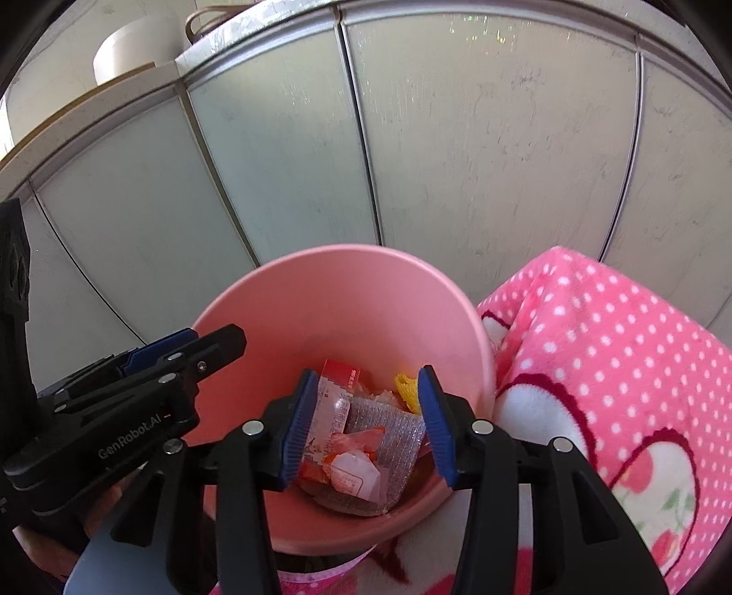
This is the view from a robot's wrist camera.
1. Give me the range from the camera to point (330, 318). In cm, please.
28.0 cm
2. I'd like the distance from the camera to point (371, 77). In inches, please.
11.4 in
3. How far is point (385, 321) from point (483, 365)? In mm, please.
139 mm
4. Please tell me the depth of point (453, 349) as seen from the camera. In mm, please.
189 mm
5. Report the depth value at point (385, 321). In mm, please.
268 mm
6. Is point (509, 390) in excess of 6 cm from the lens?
yes
